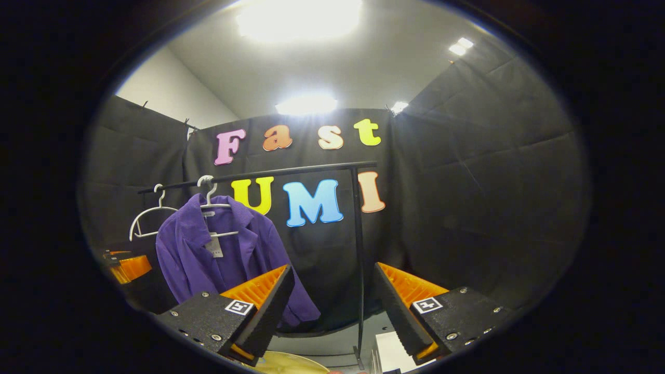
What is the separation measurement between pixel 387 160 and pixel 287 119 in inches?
33.13

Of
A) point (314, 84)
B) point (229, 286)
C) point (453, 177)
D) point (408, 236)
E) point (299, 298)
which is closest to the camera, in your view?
point (229, 286)

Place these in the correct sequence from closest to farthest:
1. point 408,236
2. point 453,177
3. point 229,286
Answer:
point 229,286 → point 453,177 → point 408,236

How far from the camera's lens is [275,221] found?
985 millimetres

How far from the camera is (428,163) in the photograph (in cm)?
80.0

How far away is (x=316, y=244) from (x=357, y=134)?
0.919 m

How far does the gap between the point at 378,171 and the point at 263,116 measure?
1.030 metres

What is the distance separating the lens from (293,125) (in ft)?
3.771

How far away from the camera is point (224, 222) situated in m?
0.390

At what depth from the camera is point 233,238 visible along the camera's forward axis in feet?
1.276

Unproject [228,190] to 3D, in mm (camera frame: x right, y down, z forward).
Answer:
(-739, -1, 1005)

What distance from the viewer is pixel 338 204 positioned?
1036 millimetres

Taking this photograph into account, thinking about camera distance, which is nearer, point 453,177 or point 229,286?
point 229,286

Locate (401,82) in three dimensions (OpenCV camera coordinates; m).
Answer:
(1.146, -2.083, 2.069)

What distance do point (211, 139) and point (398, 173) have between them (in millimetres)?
1506

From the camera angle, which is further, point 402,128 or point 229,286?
point 402,128

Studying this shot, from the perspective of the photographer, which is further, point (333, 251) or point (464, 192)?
point (333, 251)

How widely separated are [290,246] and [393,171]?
2.928ft

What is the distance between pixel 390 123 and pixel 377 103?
217.1cm

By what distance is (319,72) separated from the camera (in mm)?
1906

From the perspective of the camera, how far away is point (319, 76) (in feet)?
6.514

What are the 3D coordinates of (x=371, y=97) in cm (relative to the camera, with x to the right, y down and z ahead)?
(71.3, -199.6, 263.9)

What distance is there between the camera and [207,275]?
0.986ft
